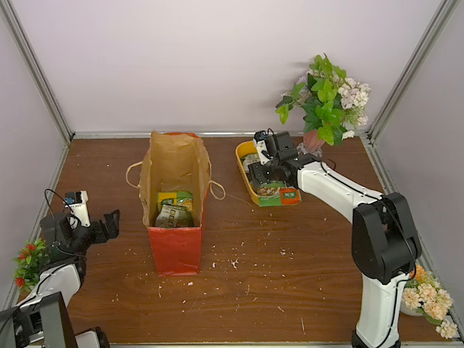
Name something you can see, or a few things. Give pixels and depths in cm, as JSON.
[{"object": "green plant in glass vase", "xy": [326, 95], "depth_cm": 88.8}, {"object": "small red flower plant", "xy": [32, 258], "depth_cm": 75.7}]
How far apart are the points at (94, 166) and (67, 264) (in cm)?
56.8
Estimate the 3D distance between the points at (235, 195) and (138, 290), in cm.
41.8
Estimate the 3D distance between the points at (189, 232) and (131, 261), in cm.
31.0
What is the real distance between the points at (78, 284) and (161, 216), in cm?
32.9
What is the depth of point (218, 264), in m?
0.91
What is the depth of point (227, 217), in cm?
101.2
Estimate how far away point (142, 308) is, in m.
0.84
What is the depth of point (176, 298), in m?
0.85
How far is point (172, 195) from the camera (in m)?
1.05
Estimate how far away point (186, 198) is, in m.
1.03
